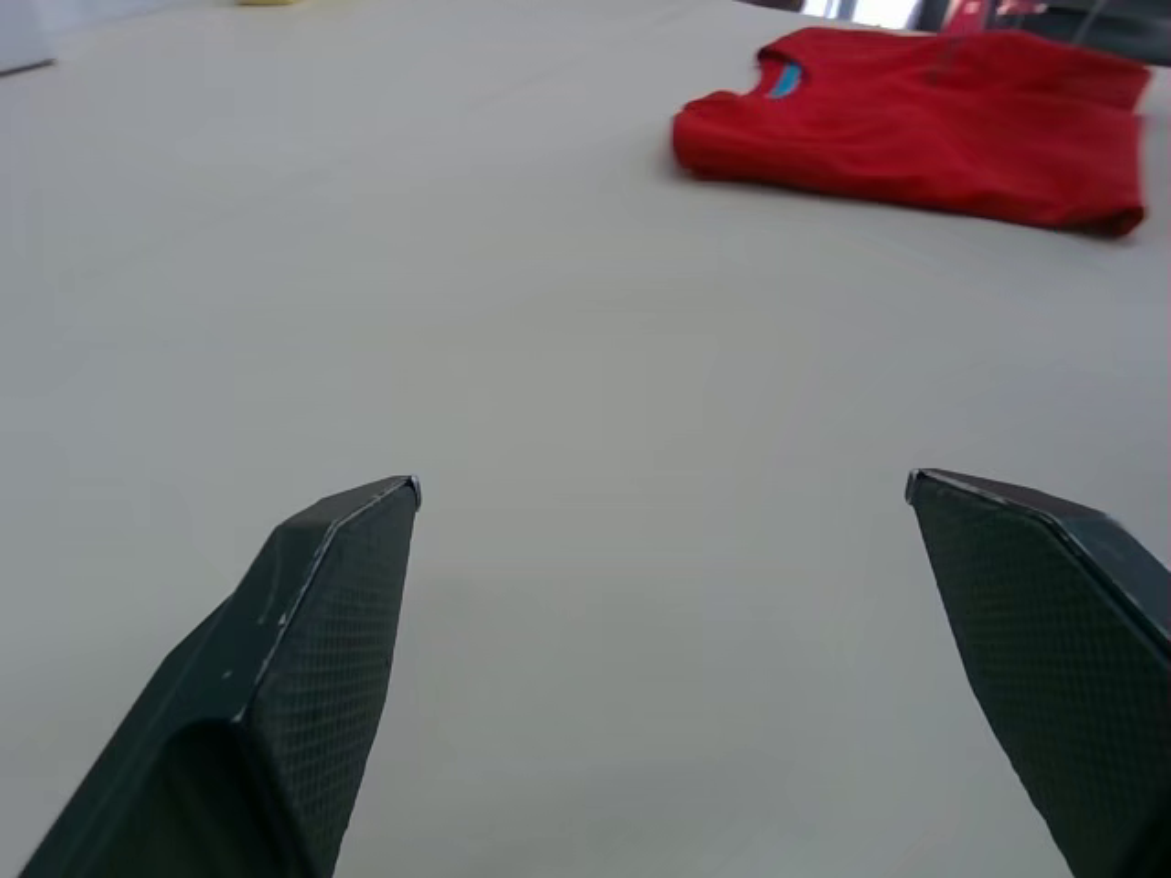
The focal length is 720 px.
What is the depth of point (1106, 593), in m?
0.06
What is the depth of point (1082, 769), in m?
0.07
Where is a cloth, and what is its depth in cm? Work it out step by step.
Pixel: (941, 132)
Edges: (754, 88), (1138, 145)
Size in pixels = sqrt((1138 - 754)**2 + (145 - 88)**2) = 388 px
True size ~ 22.8 cm
Depth = focal length * true size / size in pixels = 720 * 22.8 / 388 = 42.3 cm
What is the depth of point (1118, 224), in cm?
34.0
